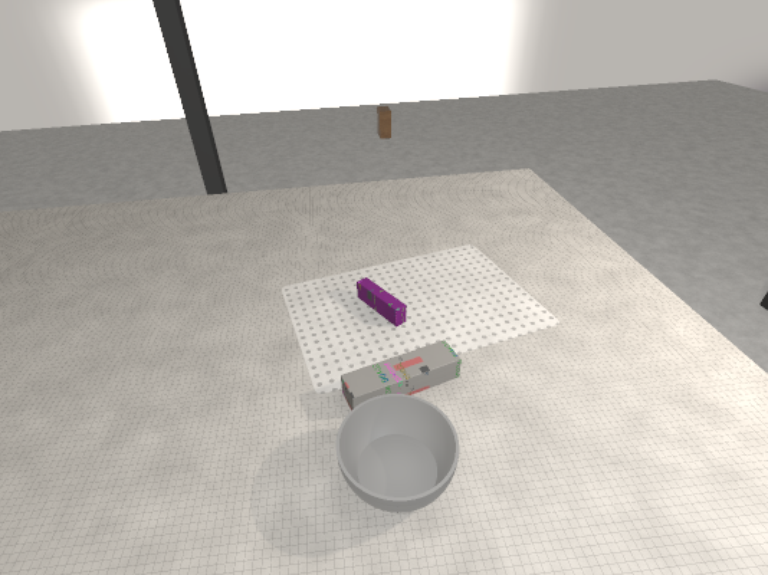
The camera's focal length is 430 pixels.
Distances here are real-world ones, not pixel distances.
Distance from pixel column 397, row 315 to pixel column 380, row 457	248 mm
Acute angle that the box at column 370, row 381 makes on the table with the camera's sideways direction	25°
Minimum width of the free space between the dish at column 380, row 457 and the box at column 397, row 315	191 mm
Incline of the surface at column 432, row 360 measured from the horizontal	1°
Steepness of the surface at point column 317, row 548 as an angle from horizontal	0°
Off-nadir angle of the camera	55°
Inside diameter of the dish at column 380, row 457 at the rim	127 mm
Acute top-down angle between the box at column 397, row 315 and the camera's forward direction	38°
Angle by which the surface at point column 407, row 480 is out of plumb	90°
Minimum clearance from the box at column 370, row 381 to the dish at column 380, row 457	27 mm
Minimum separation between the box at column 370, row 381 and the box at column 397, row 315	93 mm
